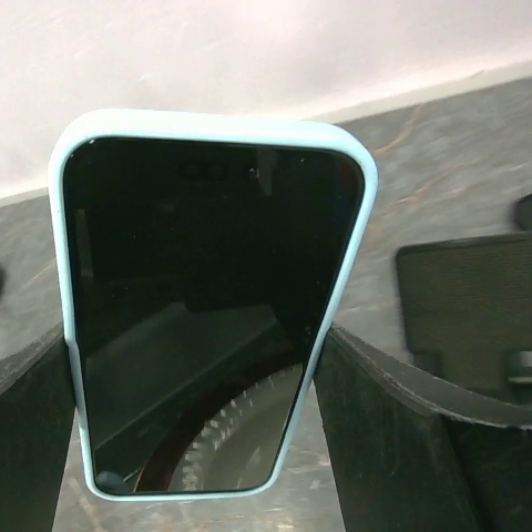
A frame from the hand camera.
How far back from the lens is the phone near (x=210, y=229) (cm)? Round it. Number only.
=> 10
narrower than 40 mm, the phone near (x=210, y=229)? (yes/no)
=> no
